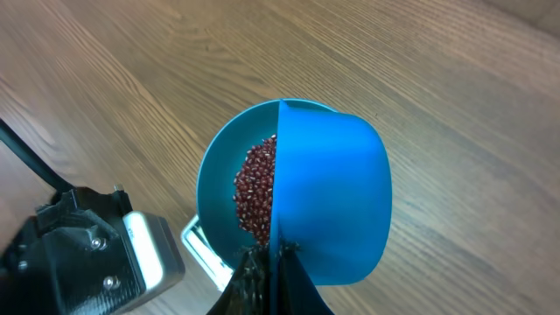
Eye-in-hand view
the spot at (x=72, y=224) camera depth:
14.0 centimeters.
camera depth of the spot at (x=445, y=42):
35.1 centimeters.
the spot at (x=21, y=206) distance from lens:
43.5 centimeters.
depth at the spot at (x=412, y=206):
31.9 centimeters.
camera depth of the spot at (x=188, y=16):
44.6 centimeters.
